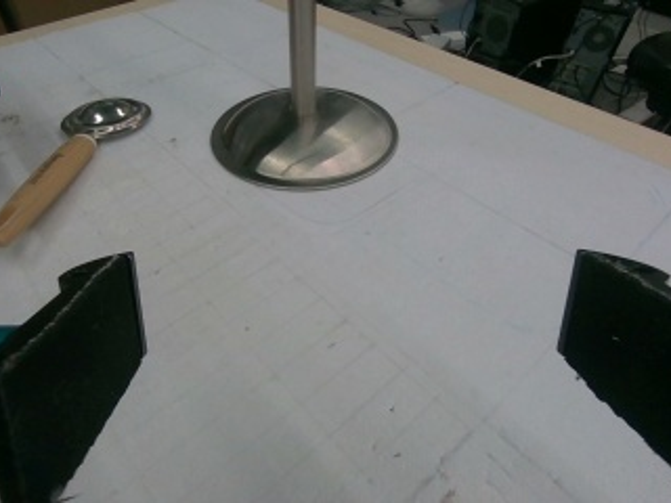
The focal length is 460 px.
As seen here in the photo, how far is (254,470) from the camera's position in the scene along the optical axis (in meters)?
0.186

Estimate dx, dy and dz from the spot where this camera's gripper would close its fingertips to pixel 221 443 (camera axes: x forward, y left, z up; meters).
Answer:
(0.080, 0.050, -0.076)

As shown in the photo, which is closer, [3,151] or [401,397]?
[401,397]

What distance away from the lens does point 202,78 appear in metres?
0.429

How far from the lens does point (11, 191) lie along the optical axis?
305 millimetres

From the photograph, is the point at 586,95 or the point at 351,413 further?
the point at 586,95

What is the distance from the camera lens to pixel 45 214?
0.289 metres

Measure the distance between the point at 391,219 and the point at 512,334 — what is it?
0.101 meters

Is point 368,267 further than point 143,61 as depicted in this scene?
No

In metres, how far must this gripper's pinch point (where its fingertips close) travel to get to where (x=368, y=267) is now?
0.155

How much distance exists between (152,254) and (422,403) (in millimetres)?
174

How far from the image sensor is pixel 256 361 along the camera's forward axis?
0.725 ft

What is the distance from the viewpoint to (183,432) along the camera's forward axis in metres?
0.195

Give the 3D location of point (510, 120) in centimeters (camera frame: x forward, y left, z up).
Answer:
(38.4, -14.3, 10.8)

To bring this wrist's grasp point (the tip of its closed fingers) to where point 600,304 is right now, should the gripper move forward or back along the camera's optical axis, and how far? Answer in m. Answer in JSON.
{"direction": "back", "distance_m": 0.028}

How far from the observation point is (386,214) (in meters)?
0.299

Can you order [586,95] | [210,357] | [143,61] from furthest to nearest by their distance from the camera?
[586,95] → [143,61] → [210,357]

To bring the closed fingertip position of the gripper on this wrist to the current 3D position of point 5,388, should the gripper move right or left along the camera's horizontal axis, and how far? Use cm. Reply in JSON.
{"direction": "left", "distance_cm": 4.0}

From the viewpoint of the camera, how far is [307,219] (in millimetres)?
293

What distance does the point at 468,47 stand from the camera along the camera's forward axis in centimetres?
161.1

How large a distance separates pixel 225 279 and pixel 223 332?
0.035 metres

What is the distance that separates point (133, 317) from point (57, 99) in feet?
1.344

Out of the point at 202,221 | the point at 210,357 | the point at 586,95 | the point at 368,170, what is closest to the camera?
the point at 210,357

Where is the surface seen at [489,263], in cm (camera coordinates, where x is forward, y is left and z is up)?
(27.2, -8.9, -0.7)

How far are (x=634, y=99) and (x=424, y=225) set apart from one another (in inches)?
64.46

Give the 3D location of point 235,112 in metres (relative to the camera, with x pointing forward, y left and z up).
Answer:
(0.379, 0.084, 0.118)

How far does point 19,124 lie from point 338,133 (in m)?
0.270
